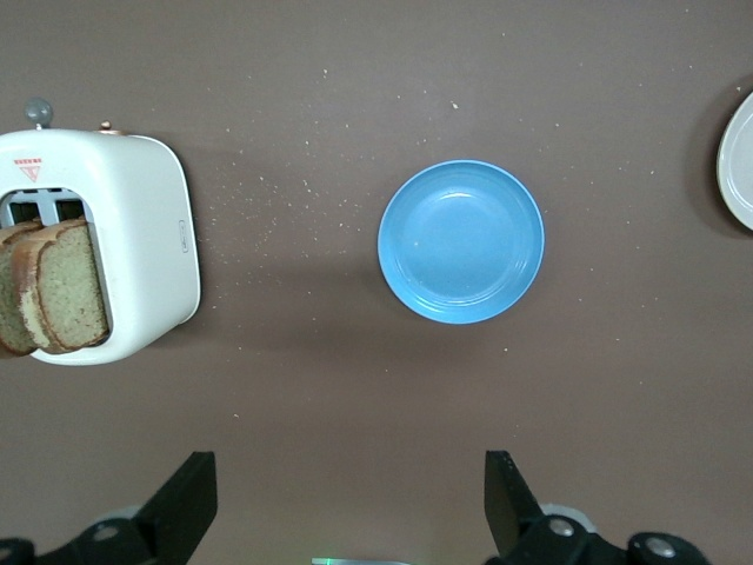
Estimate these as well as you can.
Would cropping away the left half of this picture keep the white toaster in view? no
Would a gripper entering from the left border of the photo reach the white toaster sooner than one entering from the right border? yes
